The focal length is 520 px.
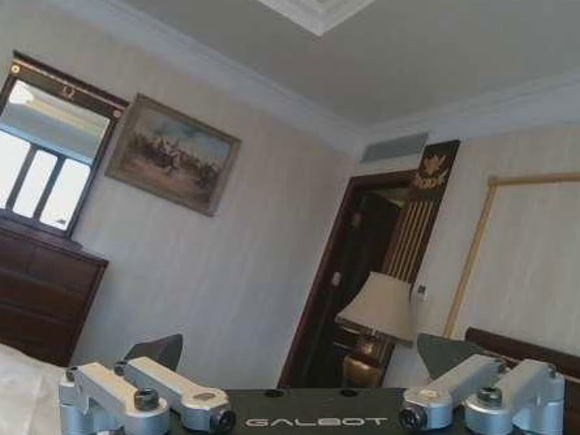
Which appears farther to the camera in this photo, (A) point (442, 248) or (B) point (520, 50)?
(A) point (442, 248)

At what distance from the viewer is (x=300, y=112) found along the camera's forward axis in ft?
12.932

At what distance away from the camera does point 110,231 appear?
11.168 ft

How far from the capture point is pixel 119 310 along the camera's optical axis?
342.8 centimetres

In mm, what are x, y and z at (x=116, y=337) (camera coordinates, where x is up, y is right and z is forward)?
(-817, -1173, 3418)

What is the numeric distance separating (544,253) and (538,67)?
0.948 metres

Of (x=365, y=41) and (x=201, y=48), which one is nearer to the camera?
(x=365, y=41)

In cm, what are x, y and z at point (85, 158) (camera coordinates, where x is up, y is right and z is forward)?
(38.6, -133.4, 330.8)

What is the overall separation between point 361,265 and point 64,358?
84.58 inches

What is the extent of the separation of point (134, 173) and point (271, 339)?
158.6cm

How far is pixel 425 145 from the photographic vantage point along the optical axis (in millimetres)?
3413

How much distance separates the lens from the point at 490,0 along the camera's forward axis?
87.92 inches

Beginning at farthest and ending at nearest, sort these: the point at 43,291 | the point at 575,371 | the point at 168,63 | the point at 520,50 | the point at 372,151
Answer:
the point at 372,151 → the point at 168,63 → the point at 43,291 → the point at 520,50 → the point at 575,371

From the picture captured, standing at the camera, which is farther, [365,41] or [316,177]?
[316,177]

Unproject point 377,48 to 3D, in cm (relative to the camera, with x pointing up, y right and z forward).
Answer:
(94.3, 48.7, 290.2)

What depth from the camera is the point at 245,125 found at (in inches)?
149.77

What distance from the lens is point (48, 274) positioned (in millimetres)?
2823

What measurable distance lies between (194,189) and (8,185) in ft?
3.898

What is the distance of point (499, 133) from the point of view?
2.857m

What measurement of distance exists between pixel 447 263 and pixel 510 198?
0.474 meters

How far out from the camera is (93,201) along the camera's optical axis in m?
3.358

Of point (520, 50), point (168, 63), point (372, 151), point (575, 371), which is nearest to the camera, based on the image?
point (575, 371)

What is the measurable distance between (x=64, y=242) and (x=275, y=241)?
153.6cm
